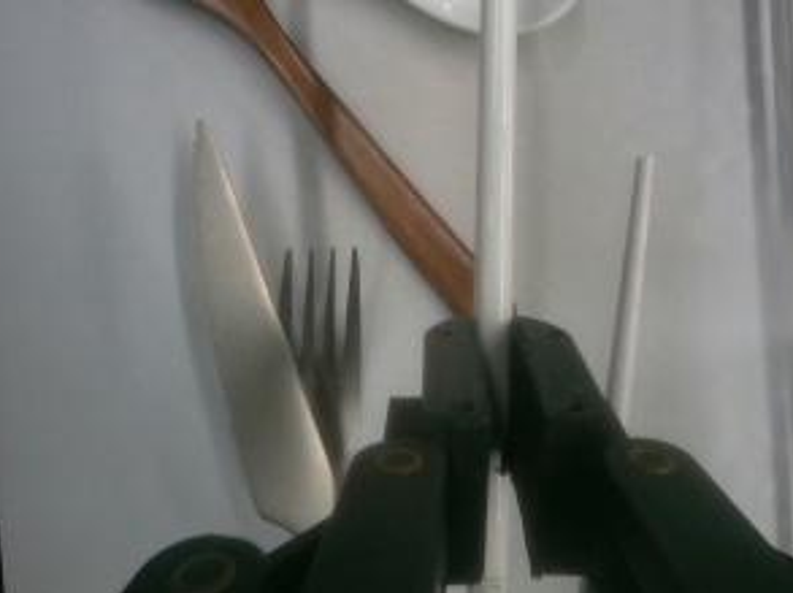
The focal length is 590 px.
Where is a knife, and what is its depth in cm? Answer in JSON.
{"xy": [282, 461], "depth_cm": 15.0}
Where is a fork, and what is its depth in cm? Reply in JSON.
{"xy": [328, 369], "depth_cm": 16.3}
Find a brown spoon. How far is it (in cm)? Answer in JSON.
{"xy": [434, 250], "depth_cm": 16.7}
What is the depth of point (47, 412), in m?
0.147
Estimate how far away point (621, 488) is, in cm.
6.5
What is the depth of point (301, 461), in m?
0.152
